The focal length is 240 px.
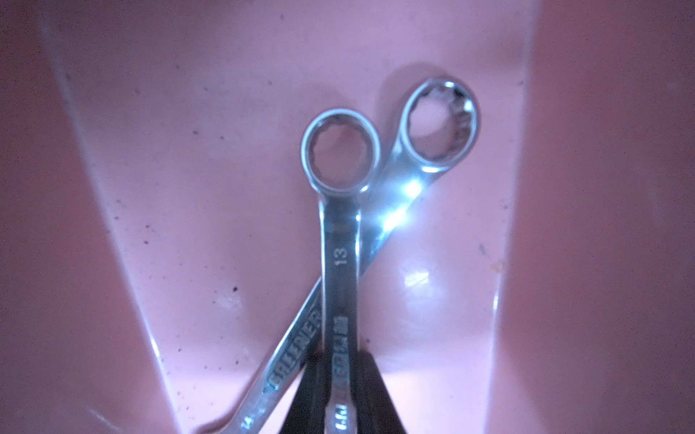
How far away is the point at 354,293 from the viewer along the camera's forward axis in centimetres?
8.1

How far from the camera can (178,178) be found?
7.9 cm

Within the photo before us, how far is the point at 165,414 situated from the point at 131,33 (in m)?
0.130

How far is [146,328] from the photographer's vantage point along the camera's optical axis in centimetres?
9.3

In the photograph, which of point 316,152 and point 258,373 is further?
point 258,373

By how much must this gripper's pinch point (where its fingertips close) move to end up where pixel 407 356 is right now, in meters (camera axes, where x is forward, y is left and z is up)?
(0.002, -0.025, -0.001)

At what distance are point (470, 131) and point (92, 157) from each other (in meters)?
0.115

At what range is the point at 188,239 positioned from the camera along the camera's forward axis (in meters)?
0.084

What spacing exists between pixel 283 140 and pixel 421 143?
0.041 metres

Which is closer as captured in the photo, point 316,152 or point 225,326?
point 316,152

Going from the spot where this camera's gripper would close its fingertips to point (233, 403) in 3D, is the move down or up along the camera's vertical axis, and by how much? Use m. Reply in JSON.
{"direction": "down", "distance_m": 0.024}

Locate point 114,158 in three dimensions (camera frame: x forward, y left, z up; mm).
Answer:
(77, 73, 18)

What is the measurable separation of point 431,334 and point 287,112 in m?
0.090

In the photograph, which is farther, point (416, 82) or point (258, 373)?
point (258, 373)

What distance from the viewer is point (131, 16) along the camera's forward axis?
6.6 centimetres

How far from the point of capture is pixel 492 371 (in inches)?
3.84

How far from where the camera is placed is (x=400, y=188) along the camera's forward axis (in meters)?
0.073

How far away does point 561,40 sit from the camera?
6.1 cm

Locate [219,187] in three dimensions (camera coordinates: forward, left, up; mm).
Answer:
(79, 40, 10)

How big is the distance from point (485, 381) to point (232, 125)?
0.429ft

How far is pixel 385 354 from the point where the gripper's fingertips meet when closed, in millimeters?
17

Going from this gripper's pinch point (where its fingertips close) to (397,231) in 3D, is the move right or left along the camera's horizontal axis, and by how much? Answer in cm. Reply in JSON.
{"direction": "right", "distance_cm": 1.8}

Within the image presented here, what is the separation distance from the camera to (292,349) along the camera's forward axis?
0.295ft

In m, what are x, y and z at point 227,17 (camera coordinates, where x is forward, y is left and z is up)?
(0.066, 0.032, 0.052)

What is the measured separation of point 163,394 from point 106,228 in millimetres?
69
